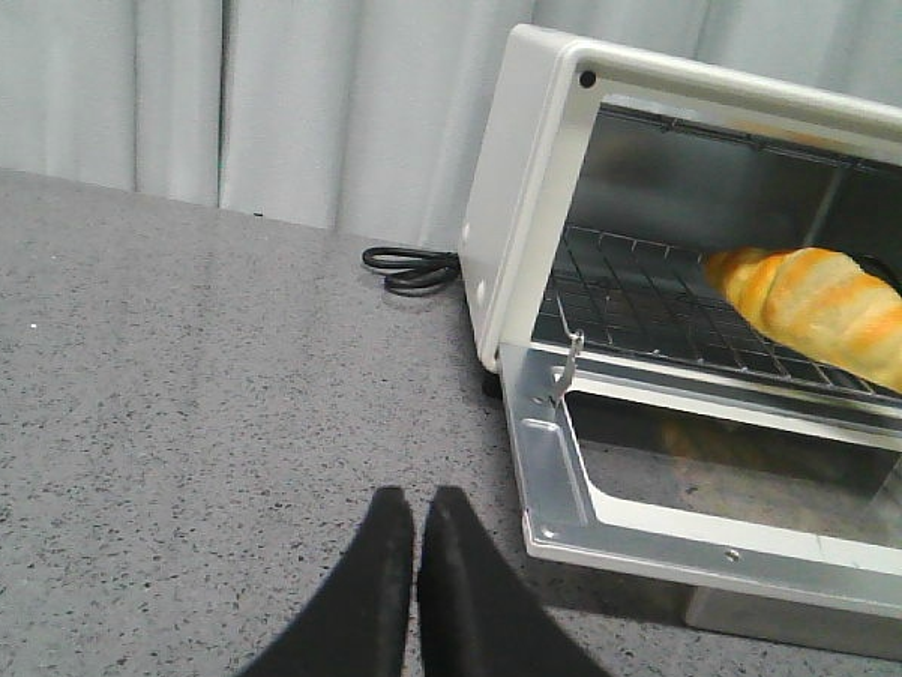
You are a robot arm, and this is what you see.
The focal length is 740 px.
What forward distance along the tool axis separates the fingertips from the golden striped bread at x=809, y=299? About 27.2 cm, forward only.
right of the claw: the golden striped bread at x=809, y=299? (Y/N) Y.
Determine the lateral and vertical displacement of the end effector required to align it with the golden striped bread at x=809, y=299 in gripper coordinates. Go 20.7 cm right and 5.0 cm down.
